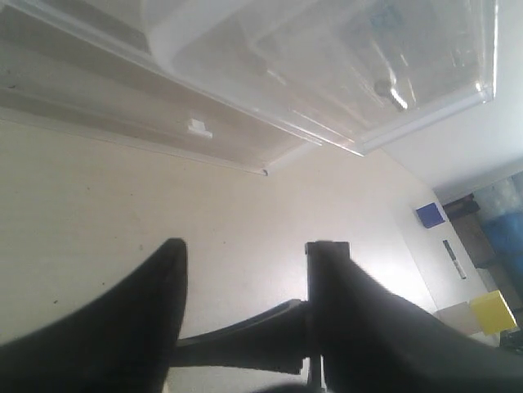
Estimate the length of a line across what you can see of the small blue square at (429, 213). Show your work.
True size ~ 6.8 cm
Opposite edges: (425, 205), (435, 225)
Size in pixels = sqrt((435 - 425)**2 + (225 - 205)**2) = 22 px
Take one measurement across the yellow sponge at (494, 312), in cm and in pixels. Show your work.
True size ~ 6.0 cm
Opposite edges: (478, 321), (506, 306)
Size in pixels = sqrt((506 - 478)**2 + (321 - 306)**2) = 32 px
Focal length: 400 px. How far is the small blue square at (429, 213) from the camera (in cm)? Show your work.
Distance = focal length * true size / size in pixels = 400 * 6.8 / 22 = 123.6 cm
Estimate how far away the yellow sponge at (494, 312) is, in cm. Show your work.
Distance = focal length * true size / size in pixels = 400 * 6.0 / 32 = 75.0 cm
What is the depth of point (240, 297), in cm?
31.9
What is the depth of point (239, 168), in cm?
42.7
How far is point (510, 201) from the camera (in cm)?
289.8
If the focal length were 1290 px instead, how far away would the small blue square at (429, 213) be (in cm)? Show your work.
Distance = focal length * true size / size in pixels = 1290 * 6.8 / 22 = 398.7 cm
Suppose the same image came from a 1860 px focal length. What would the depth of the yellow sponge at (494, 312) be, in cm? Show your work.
Distance = focal length * true size / size in pixels = 1860 * 6.0 / 32 = 348.8 cm
